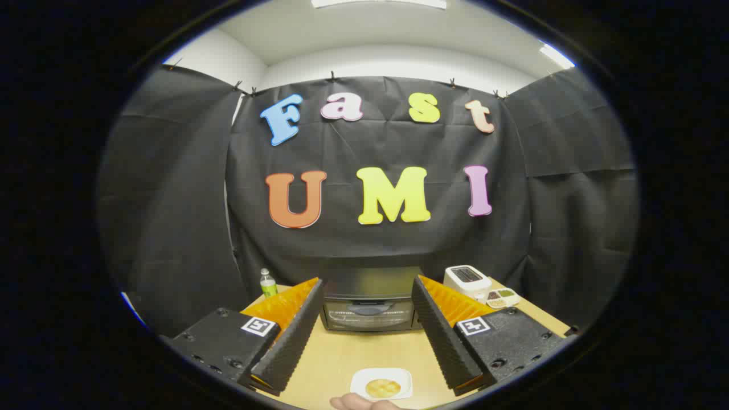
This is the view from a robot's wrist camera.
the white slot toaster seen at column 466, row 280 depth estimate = 53.8 centimetres
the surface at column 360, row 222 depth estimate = 86.0 centimetres
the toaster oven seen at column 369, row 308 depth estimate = 41.9 centimetres
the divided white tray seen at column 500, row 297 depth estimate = 54.1 centimetres
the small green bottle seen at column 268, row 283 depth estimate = 55.6 centimetres
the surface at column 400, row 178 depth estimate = 89.5 centimetres
